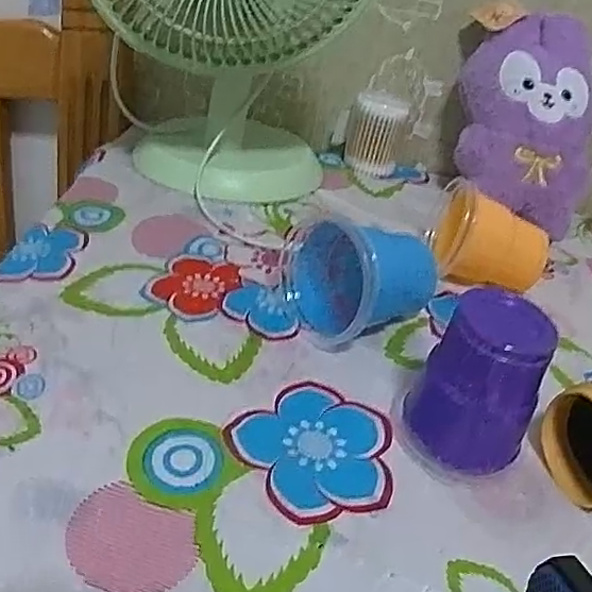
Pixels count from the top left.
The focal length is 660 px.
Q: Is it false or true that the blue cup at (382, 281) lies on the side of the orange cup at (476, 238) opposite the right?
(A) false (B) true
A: (B)
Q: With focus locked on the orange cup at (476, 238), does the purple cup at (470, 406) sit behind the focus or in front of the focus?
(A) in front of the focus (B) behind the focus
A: (A)
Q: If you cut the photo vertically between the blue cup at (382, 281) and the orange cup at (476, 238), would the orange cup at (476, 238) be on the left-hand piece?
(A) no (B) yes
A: (A)
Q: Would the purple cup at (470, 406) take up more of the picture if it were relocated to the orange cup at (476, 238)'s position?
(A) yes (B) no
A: (B)
